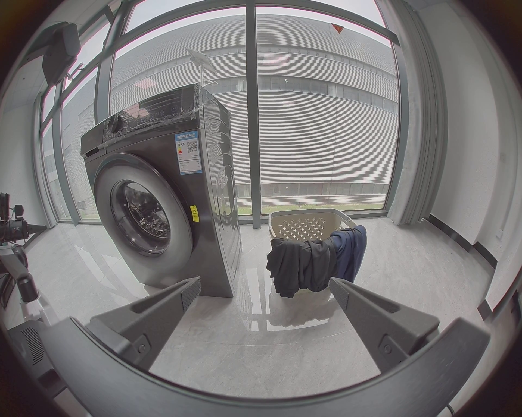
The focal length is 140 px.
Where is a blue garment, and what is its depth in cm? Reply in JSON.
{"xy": [348, 241], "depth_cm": 46.6}
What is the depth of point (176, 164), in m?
0.337
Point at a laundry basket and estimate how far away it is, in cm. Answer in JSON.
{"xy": [303, 225], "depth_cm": 72.6}
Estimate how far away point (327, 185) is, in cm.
121.0
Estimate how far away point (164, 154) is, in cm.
32.2
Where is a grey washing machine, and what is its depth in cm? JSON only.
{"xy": [160, 167], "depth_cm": 33.7}
